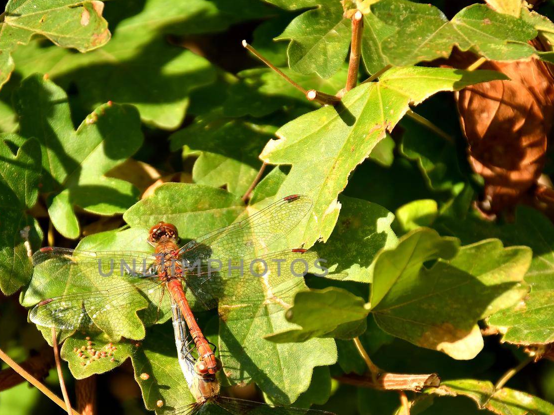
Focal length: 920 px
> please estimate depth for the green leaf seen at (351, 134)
The camera is 7.3 in from the green leaf seen at (351, 134).
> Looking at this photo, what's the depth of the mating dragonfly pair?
Roughly 8.0 in from the viewpoint.
